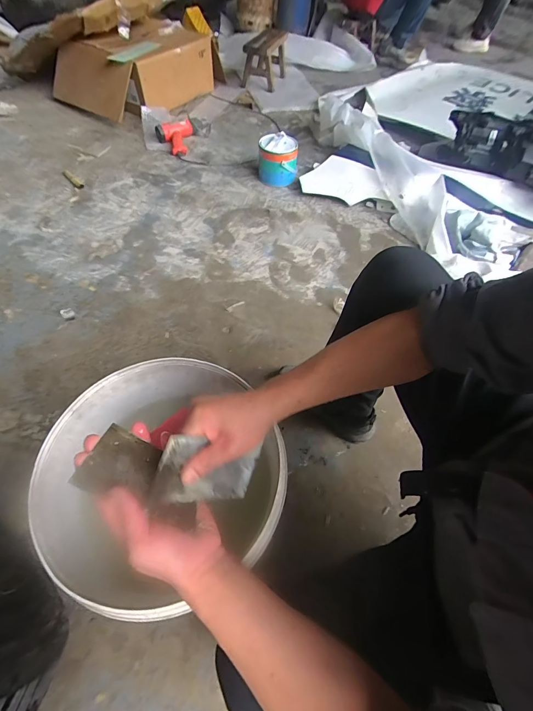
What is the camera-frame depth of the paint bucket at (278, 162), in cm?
135.7
